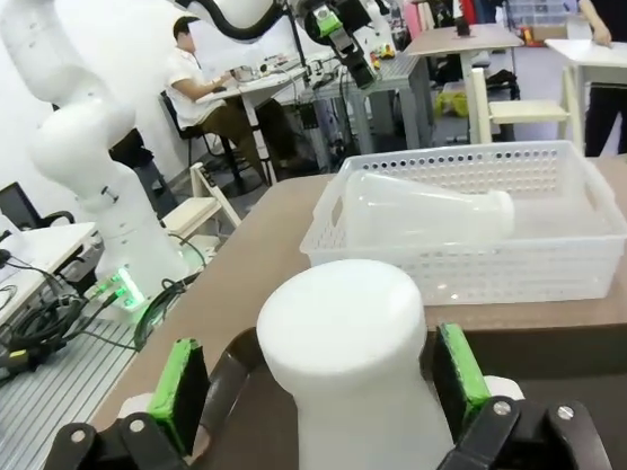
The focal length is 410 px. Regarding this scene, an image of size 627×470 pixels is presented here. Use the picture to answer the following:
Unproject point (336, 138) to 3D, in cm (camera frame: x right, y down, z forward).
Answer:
(15.4, -64.8, 267.5)

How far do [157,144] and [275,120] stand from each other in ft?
4.32

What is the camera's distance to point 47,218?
2.24 m

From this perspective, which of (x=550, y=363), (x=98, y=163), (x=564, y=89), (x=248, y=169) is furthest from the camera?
(x=248, y=169)

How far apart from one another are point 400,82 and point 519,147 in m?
1.77

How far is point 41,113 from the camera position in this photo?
93.11 inches

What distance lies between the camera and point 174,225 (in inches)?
74.24

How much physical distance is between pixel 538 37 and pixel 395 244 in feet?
21.16

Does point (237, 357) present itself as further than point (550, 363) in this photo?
Yes

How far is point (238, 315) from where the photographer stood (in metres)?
0.42

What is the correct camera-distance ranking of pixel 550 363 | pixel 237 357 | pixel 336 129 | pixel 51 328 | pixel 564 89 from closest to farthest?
pixel 550 363, pixel 237 357, pixel 51 328, pixel 564 89, pixel 336 129

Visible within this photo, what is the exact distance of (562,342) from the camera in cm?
25.2

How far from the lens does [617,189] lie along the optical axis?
0.43 m

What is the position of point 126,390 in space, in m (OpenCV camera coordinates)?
(-0.186, 0.154, 0.357)

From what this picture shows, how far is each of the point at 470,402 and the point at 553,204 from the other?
1.402 feet

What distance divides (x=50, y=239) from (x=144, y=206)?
567 millimetres

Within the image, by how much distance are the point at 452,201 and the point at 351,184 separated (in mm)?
102

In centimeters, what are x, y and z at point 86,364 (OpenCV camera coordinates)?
(-40.9, 23.1, 63.0)

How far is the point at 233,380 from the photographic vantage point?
323mm

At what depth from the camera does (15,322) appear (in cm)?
74.6

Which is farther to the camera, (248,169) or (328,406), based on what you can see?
(248,169)

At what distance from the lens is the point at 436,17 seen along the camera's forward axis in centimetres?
287.6

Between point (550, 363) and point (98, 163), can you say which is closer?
point (550, 363)
